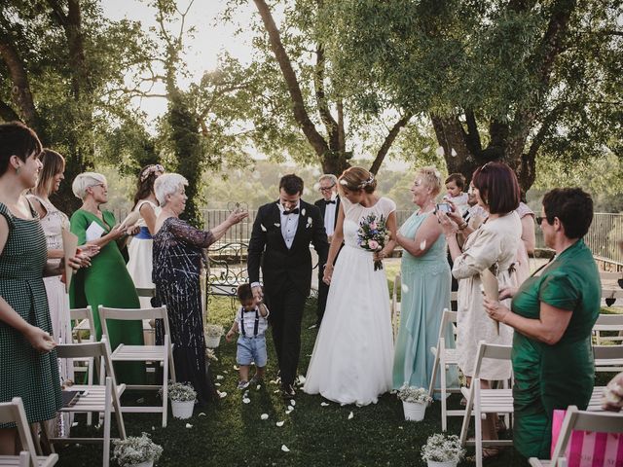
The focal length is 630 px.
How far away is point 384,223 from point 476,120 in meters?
9.99

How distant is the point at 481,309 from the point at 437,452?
112cm

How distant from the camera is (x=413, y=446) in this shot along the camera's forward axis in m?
5.09

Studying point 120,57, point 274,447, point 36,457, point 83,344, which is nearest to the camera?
point 36,457

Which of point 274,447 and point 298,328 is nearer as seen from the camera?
point 274,447

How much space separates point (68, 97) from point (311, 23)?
6038mm

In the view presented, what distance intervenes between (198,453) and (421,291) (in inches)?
106

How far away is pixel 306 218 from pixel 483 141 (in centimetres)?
1221

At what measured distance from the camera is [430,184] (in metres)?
6.15

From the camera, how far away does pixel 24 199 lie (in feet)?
11.7

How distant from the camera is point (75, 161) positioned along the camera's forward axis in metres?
15.4

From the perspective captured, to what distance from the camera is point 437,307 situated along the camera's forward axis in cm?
632

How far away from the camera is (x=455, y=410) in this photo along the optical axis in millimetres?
5895

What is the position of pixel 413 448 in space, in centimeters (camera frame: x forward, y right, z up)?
(504, 82, -172)

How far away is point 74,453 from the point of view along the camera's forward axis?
4906 mm

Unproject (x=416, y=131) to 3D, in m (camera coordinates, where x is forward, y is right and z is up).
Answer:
(18.09, 3.02, 2.93)

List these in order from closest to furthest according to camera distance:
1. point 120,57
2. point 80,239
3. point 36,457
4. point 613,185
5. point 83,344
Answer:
point 36,457 → point 83,344 → point 80,239 → point 120,57 → point 613,185

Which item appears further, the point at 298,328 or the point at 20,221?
the point at 298,328

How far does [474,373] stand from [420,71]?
6.53m

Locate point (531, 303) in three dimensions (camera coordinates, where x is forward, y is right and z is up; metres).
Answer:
(3.18, 1.12, -0.35)

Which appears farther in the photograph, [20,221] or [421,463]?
[421,463]

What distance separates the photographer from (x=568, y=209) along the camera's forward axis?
10.3 ft

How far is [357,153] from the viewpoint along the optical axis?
1886cm
